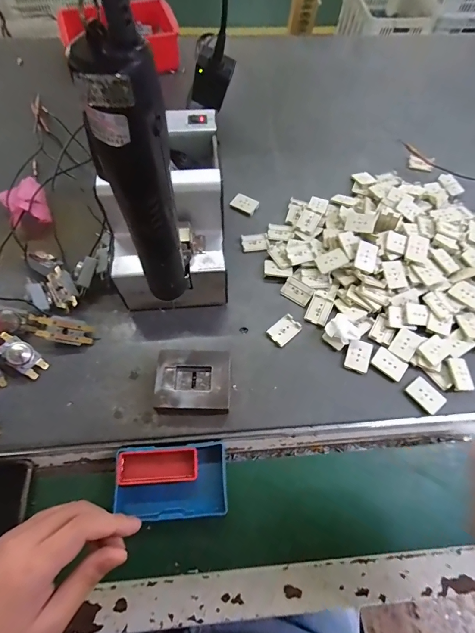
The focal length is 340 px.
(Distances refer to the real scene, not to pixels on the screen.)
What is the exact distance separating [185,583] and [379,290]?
38.9 centimetres

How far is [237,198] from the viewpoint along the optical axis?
51.5 cm

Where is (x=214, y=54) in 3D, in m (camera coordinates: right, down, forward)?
(-0.031, -0.353, 0.462)

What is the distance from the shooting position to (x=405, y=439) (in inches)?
16.39

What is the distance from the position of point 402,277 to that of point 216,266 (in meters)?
0.245

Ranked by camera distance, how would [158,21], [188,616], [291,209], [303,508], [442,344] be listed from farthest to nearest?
[158,21] > [291,209] > [303,508] > [442,344] > [188,616]

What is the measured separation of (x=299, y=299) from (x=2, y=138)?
0.605m

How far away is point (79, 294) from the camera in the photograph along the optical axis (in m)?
0.422

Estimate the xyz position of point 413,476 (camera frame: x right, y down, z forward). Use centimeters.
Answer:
(21.3, 19.4, 41.5)

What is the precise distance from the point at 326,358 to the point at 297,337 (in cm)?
4.2

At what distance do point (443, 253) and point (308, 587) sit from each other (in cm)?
42.1

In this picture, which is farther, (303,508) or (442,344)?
(303,508)

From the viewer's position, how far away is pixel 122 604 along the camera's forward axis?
328mm

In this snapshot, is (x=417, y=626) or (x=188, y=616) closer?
(x=188, y=616)

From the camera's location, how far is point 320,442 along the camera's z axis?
1.327 ft

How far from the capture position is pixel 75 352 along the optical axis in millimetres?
402

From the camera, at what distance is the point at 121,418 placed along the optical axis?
37.4 cm

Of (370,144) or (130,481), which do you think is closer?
(130,481)

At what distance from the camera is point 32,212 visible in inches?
17.61

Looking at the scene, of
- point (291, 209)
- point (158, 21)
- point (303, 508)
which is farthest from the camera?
point (158, 21)

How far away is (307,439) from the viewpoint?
40.0 cm

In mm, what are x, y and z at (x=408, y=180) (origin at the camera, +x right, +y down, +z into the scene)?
(270, -215, 540)

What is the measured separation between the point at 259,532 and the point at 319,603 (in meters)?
0.129
